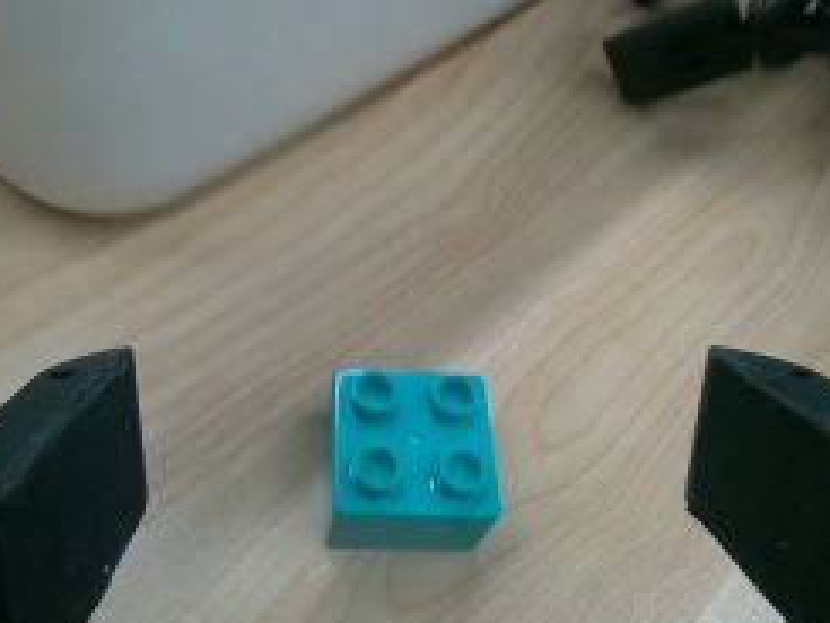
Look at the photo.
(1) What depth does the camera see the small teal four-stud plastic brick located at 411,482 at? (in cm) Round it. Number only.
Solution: 14
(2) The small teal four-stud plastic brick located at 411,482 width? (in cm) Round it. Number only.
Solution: 3
